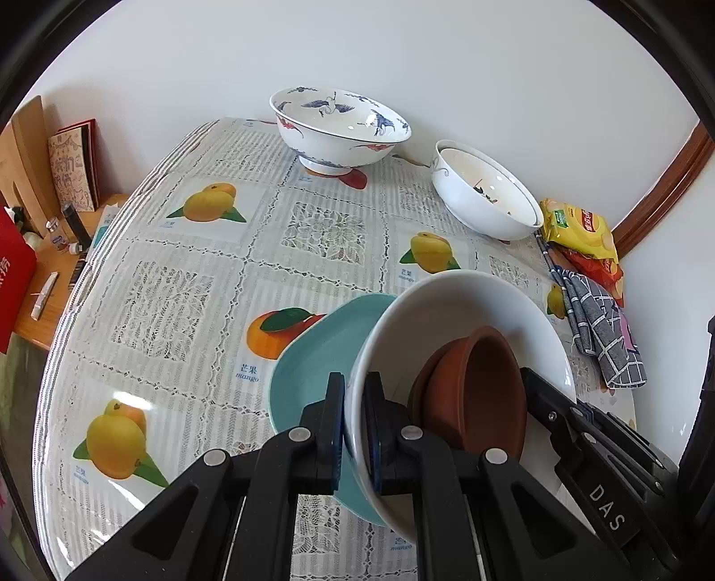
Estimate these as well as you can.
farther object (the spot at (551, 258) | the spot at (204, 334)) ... The spot at (551, 258).
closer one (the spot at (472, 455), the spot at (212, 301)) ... The spot at (472, 455).
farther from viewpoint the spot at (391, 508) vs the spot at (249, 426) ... The spot at (249, 426).
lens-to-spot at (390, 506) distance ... 7.4 centimeters.
